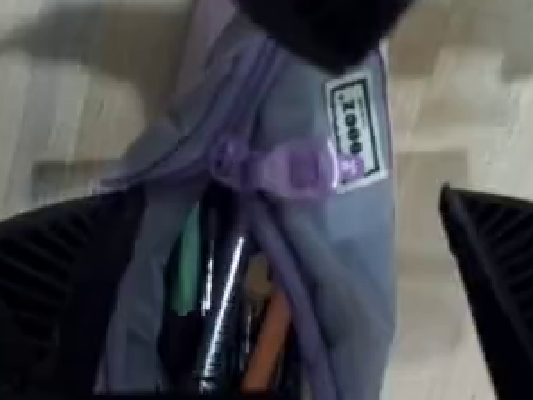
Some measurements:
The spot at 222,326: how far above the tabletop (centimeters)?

~5.1cm.

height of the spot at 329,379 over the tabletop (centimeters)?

~7.0cm.

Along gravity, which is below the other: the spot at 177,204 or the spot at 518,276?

The spot at 177,204.

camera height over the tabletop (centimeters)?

~27.1cm.

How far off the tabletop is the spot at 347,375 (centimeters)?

~7.1cm.

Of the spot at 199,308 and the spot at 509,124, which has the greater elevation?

The spot at 199,308.

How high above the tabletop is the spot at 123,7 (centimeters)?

~0.0cm.

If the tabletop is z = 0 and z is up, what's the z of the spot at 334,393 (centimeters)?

~7.0cm.

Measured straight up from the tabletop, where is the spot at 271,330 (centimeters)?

~4.9cm.

